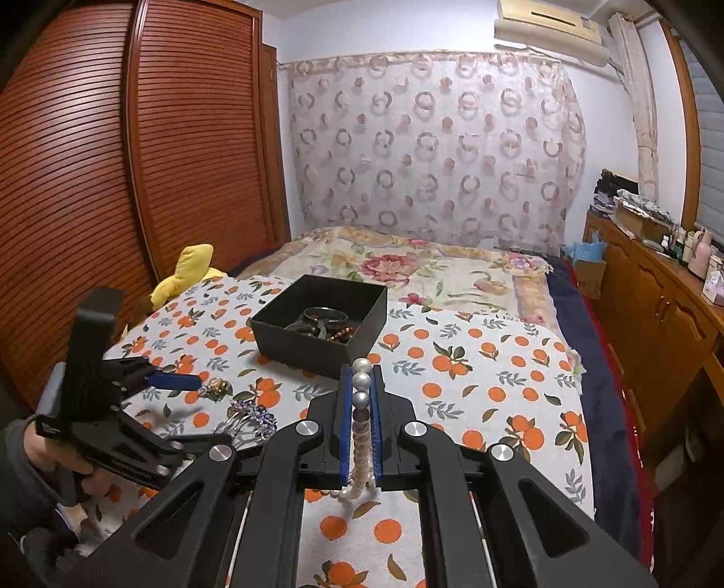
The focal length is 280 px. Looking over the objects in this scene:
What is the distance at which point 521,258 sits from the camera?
124.5 cm

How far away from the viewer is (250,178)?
118.5 centimetres

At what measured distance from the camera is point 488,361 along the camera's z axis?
312 millimetres

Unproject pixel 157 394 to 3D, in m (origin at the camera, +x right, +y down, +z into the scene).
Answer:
(-0.259, 0.114, 0.272)

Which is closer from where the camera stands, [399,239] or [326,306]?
[326,306]

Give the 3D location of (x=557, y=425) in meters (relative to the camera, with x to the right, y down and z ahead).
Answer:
(0.204, 0.125, 0.216)

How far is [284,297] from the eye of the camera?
1.204ft

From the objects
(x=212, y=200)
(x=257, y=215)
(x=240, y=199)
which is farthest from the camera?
(x=257, y=215)

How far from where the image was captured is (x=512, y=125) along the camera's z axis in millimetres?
1434

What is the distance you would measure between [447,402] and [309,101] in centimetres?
239.7

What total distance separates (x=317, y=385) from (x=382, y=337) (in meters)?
0.11

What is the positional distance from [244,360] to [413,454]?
30.9 centimetres

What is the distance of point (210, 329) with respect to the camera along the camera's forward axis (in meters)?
0.39

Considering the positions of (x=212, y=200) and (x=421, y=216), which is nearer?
(x=212, y=200)

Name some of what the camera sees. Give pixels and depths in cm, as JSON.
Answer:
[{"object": "black box", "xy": [316, 324], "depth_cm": 35.2}]

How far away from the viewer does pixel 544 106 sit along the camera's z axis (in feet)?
4.09

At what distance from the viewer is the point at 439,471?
61 millimetres

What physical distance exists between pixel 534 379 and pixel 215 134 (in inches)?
51.61
